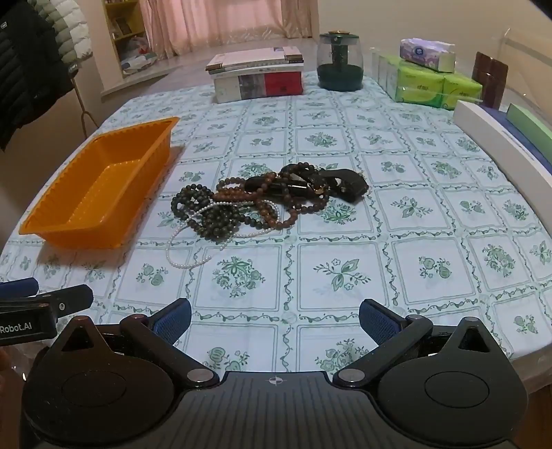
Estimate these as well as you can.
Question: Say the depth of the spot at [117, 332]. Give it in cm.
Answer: About 7.2cm.

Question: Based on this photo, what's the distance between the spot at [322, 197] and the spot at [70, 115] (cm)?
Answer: About 170.9cm.

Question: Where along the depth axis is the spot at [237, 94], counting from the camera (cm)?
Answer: About 55.8cm.

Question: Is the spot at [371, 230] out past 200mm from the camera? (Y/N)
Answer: Y.

